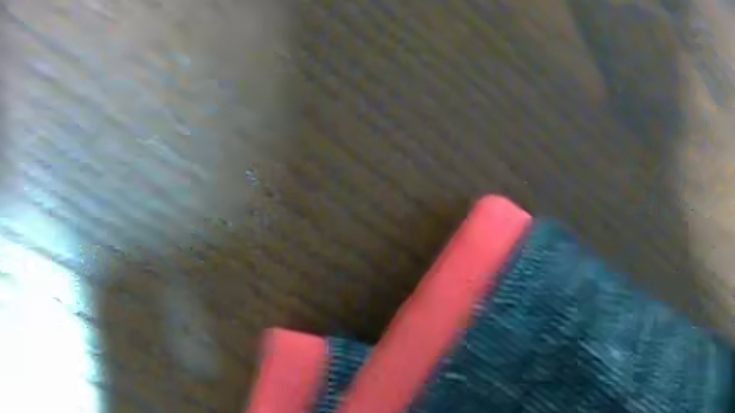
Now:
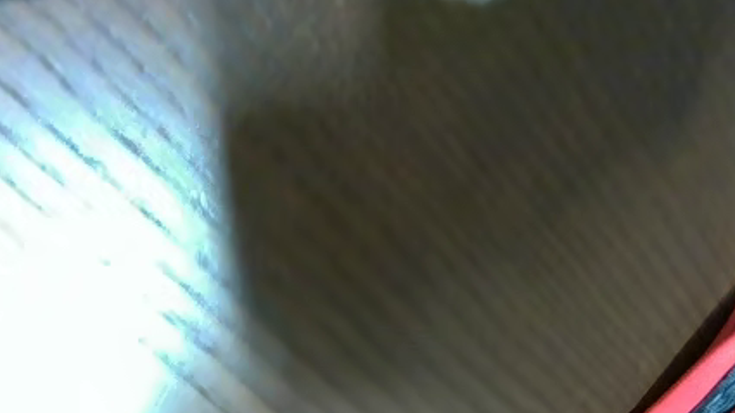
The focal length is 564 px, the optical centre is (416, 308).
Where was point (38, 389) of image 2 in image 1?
out of view
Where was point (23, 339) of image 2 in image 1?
out of view
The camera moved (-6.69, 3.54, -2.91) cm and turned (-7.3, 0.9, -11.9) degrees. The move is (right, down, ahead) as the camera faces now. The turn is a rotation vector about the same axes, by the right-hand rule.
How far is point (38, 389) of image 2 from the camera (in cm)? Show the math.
Same point in image 1: out of view, so can't triangulate
Estimated depth ~ 11.6 cm
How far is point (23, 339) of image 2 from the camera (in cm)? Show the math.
Same point in image 1: out of view, so can't triangulate
Estimated depth ~ 11.2 cm
